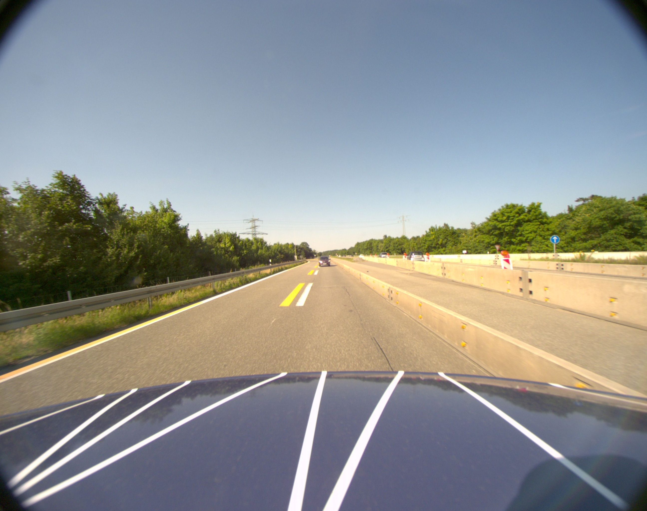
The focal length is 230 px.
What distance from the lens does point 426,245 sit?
204 ft

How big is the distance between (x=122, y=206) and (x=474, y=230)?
54509mm

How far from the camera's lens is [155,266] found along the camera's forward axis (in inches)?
461

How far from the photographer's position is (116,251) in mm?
10429

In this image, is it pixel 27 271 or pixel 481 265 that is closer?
pixel 27 271

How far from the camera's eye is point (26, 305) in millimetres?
6974

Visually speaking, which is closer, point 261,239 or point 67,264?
point 67,264

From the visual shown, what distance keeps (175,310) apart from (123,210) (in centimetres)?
889

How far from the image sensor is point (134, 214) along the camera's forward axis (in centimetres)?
1389

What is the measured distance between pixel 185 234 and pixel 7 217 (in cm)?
965

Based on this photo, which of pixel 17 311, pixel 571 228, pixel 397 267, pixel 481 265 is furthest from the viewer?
pixel 571 228

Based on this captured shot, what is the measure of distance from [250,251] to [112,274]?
79.2 feet

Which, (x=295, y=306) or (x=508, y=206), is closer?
(x=295, y=306)

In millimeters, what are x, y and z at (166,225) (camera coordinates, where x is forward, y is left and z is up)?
(14844, 10365, 2144)

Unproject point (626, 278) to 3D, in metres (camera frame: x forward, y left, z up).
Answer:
(9.29, -12.35, -0.84)

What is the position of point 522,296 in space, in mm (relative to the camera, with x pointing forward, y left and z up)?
(6828, -5944, -1158)

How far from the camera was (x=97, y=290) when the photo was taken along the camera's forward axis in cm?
954

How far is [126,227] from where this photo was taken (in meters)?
12.6

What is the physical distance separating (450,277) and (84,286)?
50.6ft

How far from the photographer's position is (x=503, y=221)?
3777 centimetres

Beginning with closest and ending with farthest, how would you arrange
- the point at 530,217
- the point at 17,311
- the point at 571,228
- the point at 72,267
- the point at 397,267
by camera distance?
the point at 17,311
the point at 72,267
the point at 397,267
the point at 571,228
the point at 530,217

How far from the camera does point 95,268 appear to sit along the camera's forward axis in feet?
32.0

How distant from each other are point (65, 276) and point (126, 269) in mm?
3225
